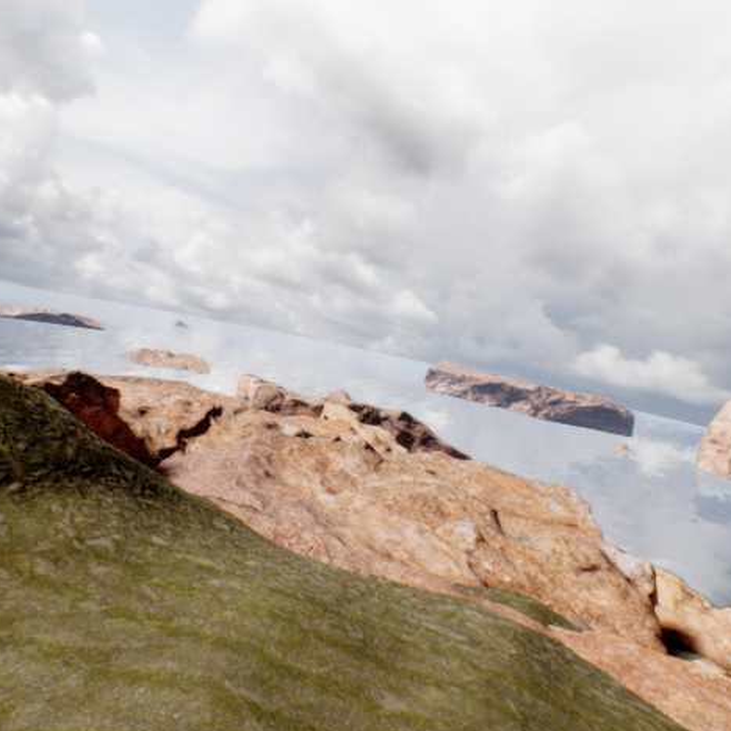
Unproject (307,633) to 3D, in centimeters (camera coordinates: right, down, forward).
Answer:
(-196, 869, 1664)

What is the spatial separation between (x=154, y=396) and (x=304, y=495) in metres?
38.5

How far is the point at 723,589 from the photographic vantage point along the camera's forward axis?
77.9 meters

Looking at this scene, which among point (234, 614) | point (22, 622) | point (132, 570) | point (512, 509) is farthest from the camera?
point (512, 509)

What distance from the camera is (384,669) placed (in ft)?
53.3

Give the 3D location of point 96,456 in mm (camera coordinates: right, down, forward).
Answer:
(-14088, 4781, 25281)

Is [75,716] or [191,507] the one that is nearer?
[75,716]

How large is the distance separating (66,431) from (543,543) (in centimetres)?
3897

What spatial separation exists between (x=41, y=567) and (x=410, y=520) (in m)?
31.0

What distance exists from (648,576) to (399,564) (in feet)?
72.6

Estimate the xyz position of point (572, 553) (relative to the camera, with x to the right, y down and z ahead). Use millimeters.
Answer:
(16721, 15442, 43712)

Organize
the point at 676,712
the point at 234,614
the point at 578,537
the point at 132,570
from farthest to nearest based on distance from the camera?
the point at 578,537 > the point at 676,712 > the point at 132,570 > the point at 234,614

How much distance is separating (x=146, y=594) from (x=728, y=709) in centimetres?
2498

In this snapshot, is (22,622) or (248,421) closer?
(22,622)

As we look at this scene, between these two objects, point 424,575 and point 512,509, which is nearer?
point 424,575

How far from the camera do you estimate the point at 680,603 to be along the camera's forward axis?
61291 millimetres

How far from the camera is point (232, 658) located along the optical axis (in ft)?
44.5

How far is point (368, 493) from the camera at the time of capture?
50.0 metres

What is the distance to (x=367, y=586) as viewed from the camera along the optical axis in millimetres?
27598

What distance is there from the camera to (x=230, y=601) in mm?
17687

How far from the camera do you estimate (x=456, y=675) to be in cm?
1745

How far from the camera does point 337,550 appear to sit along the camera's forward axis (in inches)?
1262

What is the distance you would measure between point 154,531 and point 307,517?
14.9 metres
